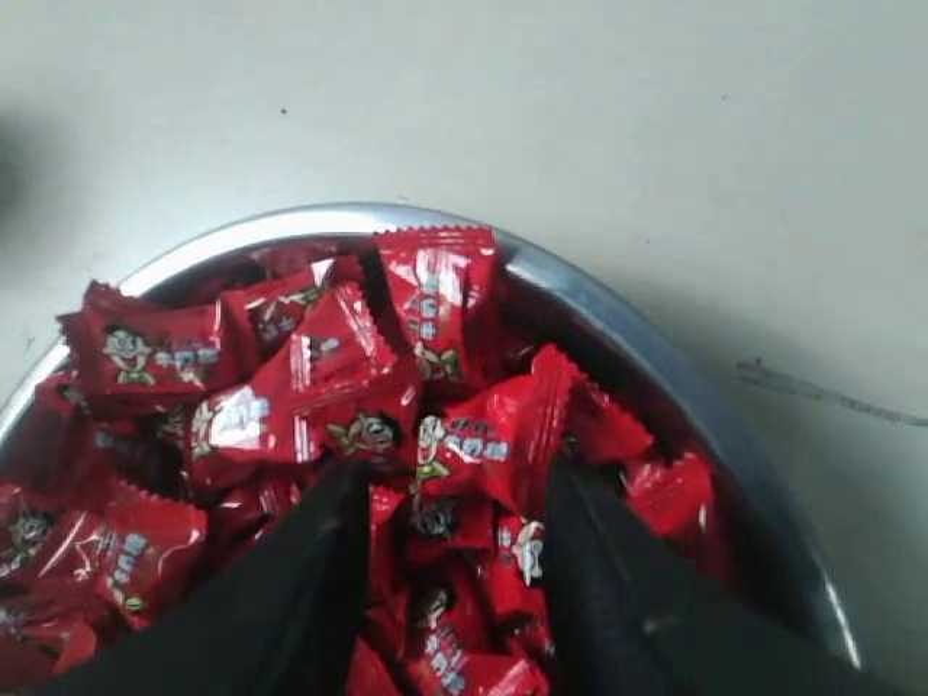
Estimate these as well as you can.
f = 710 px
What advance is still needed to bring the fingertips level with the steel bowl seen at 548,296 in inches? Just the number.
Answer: 1.4
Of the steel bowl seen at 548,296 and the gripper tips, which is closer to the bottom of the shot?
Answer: the gripper tips
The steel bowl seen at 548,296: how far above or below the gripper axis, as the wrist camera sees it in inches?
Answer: 1.0 up
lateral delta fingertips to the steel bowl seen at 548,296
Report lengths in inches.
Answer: 0.7 to the right
